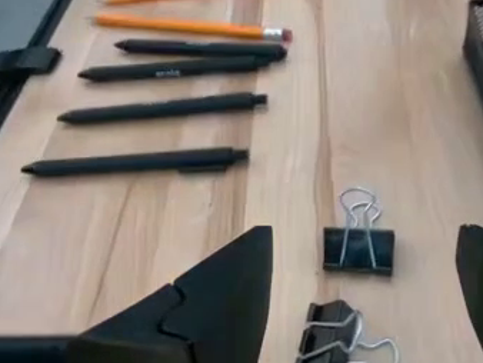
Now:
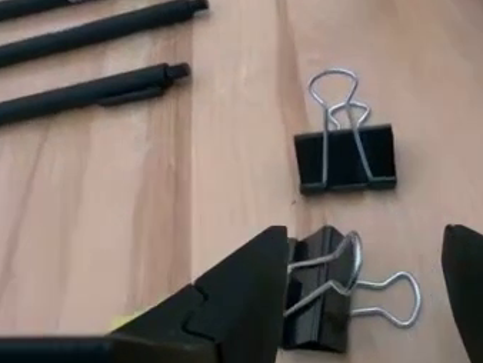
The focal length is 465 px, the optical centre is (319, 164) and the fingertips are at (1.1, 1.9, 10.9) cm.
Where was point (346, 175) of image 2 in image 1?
[357, 261]
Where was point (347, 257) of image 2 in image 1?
[352, 325]
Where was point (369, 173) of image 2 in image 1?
[374, 263]
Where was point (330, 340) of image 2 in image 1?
out of view
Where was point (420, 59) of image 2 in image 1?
[424, 177]
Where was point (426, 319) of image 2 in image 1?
out of view
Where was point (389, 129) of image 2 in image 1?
[392, 233]
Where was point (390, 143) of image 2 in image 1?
[392, 245]
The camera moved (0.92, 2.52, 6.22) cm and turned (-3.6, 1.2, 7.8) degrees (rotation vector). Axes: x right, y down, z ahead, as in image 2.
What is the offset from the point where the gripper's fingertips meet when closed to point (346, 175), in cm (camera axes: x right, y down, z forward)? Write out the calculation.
Same point in image 1: (357, 261)
Lens distortion: small
Without the rotation = (357, 261) rotated by (3.6, -1.2, -7.8) degrees = (358, 226)
Parallax in y = 226 - 175 = 51 px
Pixels from centre = 226 - 164 = 62 px
Depth = (focal length × move down - pixels from centre × move ahead) / parallax = (465 × 2.52 - 62 × 6.22) / 51 = (1171.8 - 385.64) / 51 = 786.16 / 51 = 15.4 cm
Right of the camera = (x - centre x) × depth / focal length = (346 - 319) × 15.4 / 465 = 0.9 cm
Down from the camera = (y - centre y) × depth / focal length = (175 - 164) × 15.4 / 465 = 0.4 cm
Offset = (right, down, depth) - fingertips = (0.9, 0.4, 15.4) - (1.1, 1.9, 10.9) = (-0.2, -1.5, 4.5) cm
Would closing now pinch that exact spot? no
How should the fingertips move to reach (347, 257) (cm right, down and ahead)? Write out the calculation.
Same point in image 1: (352, 325)
Lens distortion: small
Without the rotation = (352, 325) rotated by (3.6, -1.2, -7.8) degrees = (361, 288)
Parallax in y = 288 - 257 = 31 px
Pixels from centre = 288 - 164 = 124 px
Depth = (focal length × move down - pixels from centre × move ahead) / parallax = (465 × 2.52 - 124 × 6.22) / 31 = (1171.8 - 771.28) / 31 = 400.52 / 31 = 12.9 cm
Right of the camera = (x - centre x) × depth / focal length = (347 - 319) × 12.9 / 465 = 0.8 cm
Down from the camera = (y - centre y) × depth / focal length = (257 - 164) × 12.9 / 465 = 2.6 cm
Offset = (right, down, depth) - fingertips = (0.8, 2.6, 12.9) - (1.1, 1.9, 10.9) = (-0.3, 0.7, 2.0) cm
Would closing now pinch that exact spot? no
